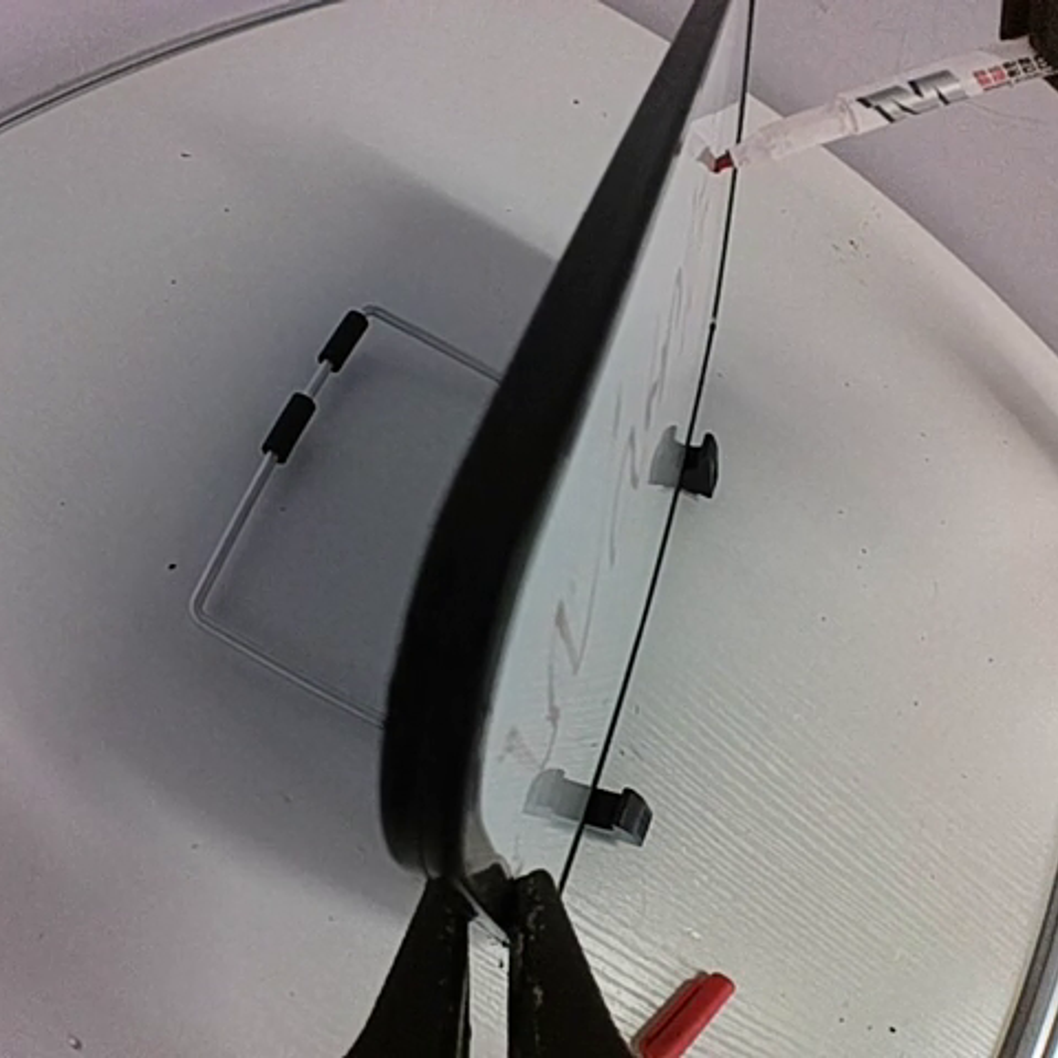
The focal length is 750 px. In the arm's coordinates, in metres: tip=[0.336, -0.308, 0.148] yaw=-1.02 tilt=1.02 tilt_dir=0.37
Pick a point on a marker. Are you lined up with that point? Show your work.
Marker: at (869, 106)
Going straight down, the gripper lands at: (372, 908)
Offset right in the picture ≈ 0.067 m
Offset up in the picture ≈ 0.142 m
Picture right, in the arm's axes = (cos(yaw), sin(yaw)) = (cos(-1.02), sin(-1.02)) = (0.523, -0.852)
Picture up, in the arm's axes = (-sin(yaw), cos(yaw)) = (0.852, 0.523)
Move = offset right * picture right + offset up * picture up = 0.067 * (0.523, -0.852) + 0.142 * (0.852, 0.523) = (0.156, 0.017) m
Goal = tip + move = (0.336, -0.308) + (0.156, 0.017) = (0.492, -0.291) m
Distance to move = sqrt(0.156^2 + 0.017^2) = 0.157 m
Lined up (within 0.02 m)? 0.157 >= 0.02, so no
